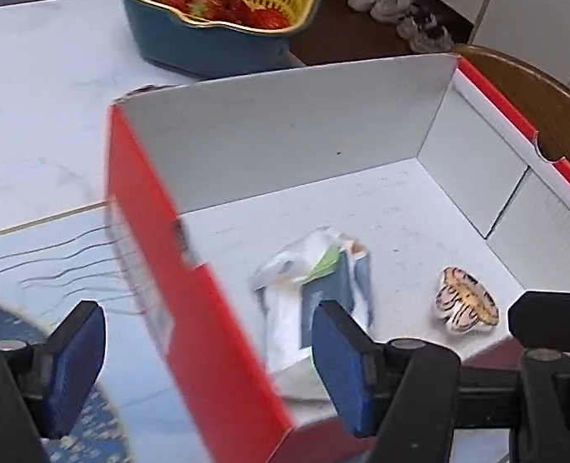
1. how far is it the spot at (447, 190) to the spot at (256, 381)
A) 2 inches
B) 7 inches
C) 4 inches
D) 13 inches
D
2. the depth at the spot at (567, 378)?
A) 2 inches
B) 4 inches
B
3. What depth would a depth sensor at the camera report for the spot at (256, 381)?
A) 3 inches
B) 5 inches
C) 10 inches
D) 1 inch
C
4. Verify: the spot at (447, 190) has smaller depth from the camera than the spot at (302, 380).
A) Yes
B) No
B
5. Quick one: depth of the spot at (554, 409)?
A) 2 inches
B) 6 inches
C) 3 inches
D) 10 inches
C
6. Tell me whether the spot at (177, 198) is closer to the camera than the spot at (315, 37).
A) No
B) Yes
B
